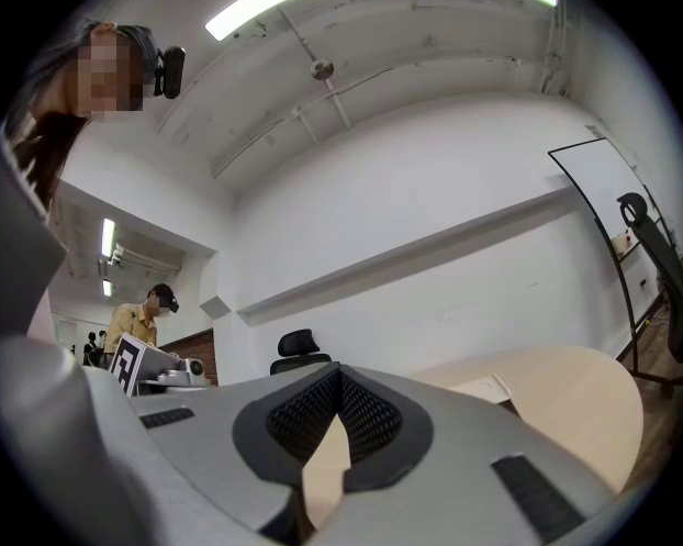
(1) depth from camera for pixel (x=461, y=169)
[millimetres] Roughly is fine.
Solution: 895 millimetres
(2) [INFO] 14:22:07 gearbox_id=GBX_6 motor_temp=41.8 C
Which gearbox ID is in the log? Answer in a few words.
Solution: GBX_6
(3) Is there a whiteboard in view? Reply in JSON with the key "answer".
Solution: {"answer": "yes"}
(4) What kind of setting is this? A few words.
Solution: An indoor room with white walls
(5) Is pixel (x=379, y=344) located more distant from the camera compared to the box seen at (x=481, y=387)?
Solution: Yep
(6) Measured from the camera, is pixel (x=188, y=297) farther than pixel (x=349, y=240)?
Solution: Yep
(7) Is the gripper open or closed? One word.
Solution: Closed
